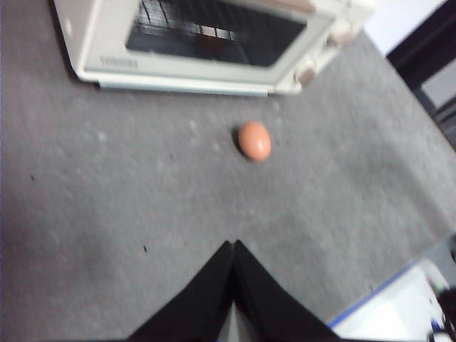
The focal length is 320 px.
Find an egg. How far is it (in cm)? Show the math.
Position in the image: (254, 140)
Edges: (253, 121), (256, 160)
Size in the image = √((256 - 253)² + (160 - 121)²) = 39 px
True size ≈ 5.6 cm
Distance from the camera = focal length · true size / size in the image = 320 · 5.6 / 39 = 45.9 cm
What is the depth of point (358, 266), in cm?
46.8
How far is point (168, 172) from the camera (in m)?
0.382
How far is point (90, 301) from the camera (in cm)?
27.7
